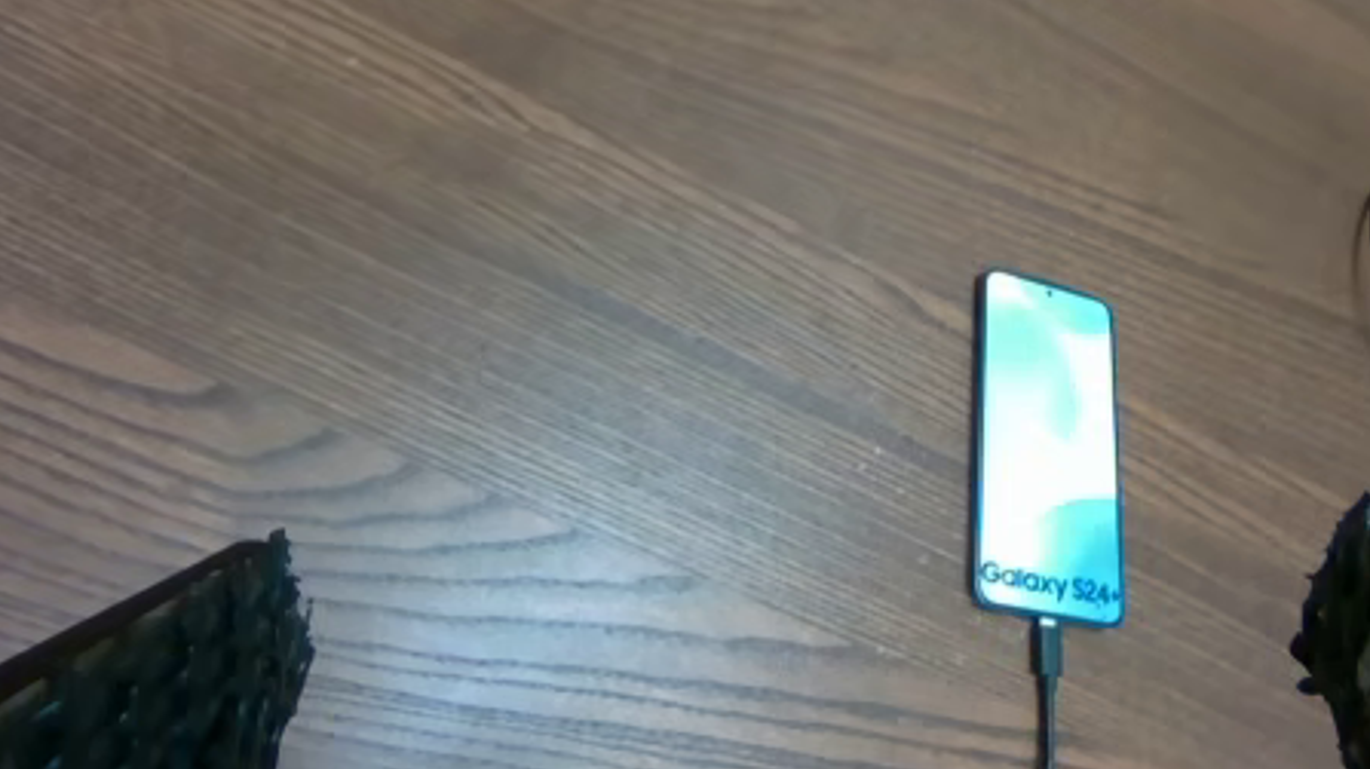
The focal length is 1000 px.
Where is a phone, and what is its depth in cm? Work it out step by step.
Pixel: (1043, 372)
Opposite edges: (1049, 283), (1049, 614)
Size in pixels = 614 - 283 = 331 px
Real size ≈ 15.4 cm
Distance from the camera = focal length × real size / size in pixels = 1000 × 15.4 / 331 = 46.5 cm
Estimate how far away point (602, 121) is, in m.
0.439
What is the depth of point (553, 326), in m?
0.395
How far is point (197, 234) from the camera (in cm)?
35.7
